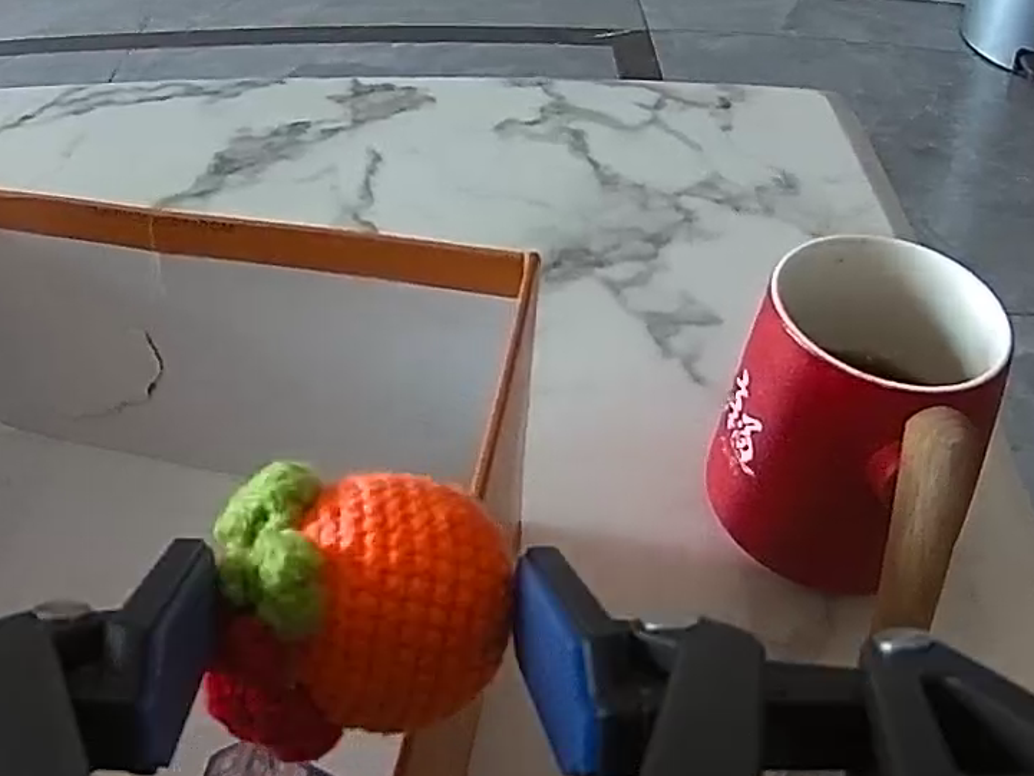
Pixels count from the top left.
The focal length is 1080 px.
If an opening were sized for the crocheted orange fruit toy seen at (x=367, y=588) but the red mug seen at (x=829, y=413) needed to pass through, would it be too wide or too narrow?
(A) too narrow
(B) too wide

(A)

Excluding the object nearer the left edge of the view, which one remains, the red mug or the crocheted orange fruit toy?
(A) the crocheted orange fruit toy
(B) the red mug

(B)

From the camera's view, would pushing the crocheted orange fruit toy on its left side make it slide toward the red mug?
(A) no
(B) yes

(B)

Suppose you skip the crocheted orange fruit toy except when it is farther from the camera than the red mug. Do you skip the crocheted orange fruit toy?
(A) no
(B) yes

(B)

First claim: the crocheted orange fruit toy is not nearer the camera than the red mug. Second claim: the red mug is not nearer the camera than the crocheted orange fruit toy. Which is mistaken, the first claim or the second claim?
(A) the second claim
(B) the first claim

(B)

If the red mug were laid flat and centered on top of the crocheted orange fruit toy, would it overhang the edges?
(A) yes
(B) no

(A)

